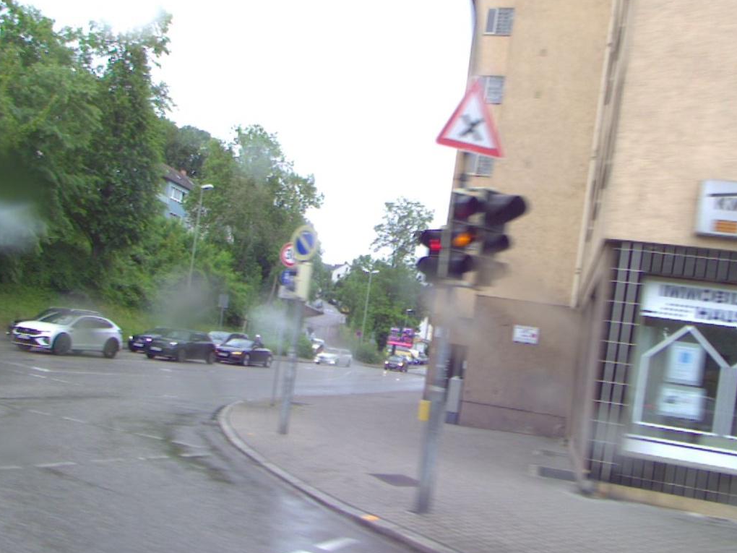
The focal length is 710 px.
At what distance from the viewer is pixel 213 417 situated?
48.1 feet

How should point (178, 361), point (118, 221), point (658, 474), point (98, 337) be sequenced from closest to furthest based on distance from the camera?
point (658, 474)
point (98, 337)
point (178, 361)
point (118, 221)

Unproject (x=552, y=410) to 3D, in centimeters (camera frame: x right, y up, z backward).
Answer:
(474, -331, -1812)

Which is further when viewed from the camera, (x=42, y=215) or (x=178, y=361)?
(x=42, y=215)

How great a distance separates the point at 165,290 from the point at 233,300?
7730 mm

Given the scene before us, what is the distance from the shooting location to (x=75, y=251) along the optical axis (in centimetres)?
4370

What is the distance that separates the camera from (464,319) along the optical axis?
2832 cm

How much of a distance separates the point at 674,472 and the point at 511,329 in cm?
977

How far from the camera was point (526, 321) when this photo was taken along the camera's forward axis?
60.9ft

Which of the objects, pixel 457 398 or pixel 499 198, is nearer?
pixel 499 198

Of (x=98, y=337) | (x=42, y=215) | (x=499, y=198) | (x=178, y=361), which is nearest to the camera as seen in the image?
(x=499, y=198)

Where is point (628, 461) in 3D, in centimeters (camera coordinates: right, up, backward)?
(337, -231, -905)

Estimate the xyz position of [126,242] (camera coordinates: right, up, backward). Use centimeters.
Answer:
(-1445, 186, -4294)

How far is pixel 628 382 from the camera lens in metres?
9.13

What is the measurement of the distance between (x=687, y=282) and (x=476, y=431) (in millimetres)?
9504

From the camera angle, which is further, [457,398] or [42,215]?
[42,215]

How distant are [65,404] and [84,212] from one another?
95.6 feet

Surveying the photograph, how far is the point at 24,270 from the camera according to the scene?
39544 mm

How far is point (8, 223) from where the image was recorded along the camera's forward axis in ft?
112

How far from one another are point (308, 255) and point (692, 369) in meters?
6.32

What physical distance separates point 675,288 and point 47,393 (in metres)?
11.7

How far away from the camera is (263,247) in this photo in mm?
76943

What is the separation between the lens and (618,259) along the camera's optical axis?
9312 mm
